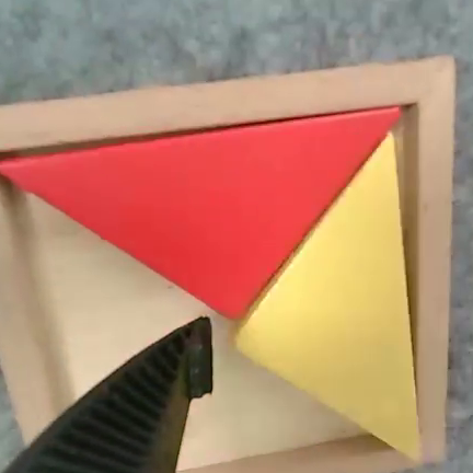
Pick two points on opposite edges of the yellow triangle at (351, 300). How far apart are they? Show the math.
Physical span ≈ 4.3 cm
Edges: (252, 309), (406, 296)
Span in the image = √((406 - 252)² + (309 - 296)²) = 155 px
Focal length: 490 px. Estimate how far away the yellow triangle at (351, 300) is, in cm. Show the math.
Depth = focal length × physical span / span in the image = 490 × 4.3 / 155 = 13.6 cm
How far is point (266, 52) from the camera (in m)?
0.121
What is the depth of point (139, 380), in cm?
9.8
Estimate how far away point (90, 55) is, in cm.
11.5
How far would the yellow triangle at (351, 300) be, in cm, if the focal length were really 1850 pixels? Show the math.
Depth = focal length × physical span / span in the image = 1850 × 4.3 / 155 = 51.3 cm
